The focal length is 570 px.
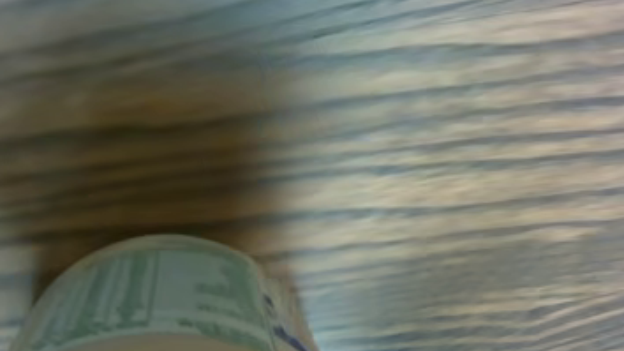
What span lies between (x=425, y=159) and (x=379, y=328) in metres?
0.04

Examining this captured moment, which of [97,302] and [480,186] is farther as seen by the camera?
[480,186]

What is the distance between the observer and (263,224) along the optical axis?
0.428 ft

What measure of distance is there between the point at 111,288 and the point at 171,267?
0.047 ft

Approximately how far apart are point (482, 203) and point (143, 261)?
80 millimetres

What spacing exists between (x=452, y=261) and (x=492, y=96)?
0.04 metres

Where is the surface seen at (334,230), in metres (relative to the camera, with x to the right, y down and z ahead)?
(0.005, 0.013, 0.134)

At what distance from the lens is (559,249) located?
0.485 feet

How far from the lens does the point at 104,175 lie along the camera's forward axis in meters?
0.12

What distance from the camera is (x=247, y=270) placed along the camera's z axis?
0.12 metres

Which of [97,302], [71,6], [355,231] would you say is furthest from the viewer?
[355,231]

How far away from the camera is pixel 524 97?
13.7cm

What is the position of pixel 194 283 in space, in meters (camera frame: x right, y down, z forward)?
(-0.021, 0.019, 0.100)

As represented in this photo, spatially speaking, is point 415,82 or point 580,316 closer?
point 415,82

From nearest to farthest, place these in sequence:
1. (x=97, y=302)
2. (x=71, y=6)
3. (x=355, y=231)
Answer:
(x=97, y=302), (x=71, y=6), (x=355, y=231)

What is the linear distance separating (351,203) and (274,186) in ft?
0.06

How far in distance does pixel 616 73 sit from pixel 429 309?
6.9cm

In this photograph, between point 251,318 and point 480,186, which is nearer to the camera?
point 251,318

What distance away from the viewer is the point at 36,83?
0.373ft

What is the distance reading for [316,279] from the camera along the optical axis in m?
0.14

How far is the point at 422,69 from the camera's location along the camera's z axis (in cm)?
13.1

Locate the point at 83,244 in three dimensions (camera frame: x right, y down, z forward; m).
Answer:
(-0.051, 0.015, 0.122)

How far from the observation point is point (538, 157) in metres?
0.14
